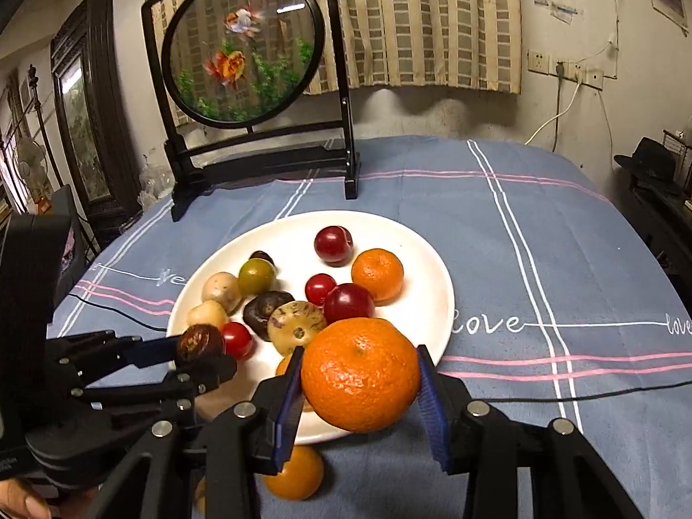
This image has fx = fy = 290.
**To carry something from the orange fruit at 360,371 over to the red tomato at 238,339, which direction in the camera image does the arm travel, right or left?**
left

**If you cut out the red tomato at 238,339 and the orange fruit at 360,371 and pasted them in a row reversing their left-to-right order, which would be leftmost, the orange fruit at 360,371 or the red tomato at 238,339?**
the orange fruit

